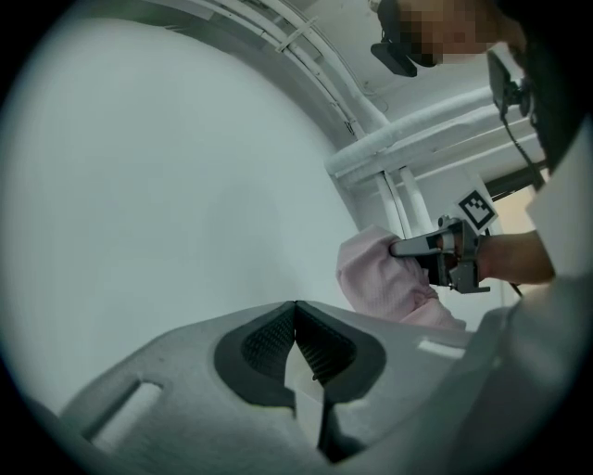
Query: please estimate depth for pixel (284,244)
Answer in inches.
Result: 18.8
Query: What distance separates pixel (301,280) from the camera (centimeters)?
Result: 49.3
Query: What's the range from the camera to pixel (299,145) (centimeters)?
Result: 75.5
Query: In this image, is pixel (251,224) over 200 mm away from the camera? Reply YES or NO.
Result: YES
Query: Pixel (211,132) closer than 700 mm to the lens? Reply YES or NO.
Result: YES
